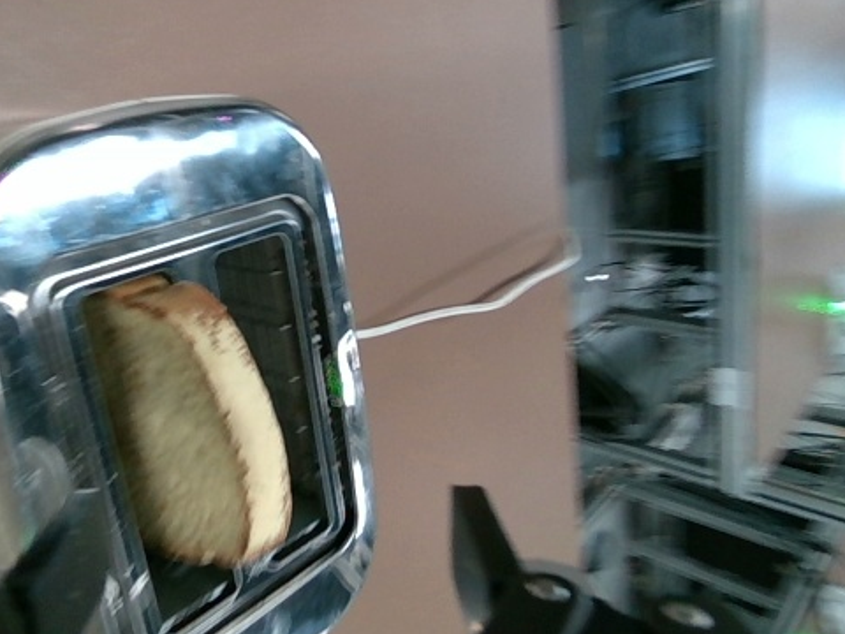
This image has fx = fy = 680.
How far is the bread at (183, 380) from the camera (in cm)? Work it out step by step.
True size ≈ 10.2 cm
Endpoints: (157, 276), (231, 566)
Size in the image = √((231 - 157)² + (566 - 276)²) = 299 px
Distance = focal length × true size / size in the image = 680 × 10.2 / 299 = 23.2 cm
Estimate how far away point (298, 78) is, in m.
0.490
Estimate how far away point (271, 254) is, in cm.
27.5
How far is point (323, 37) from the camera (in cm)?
50.2
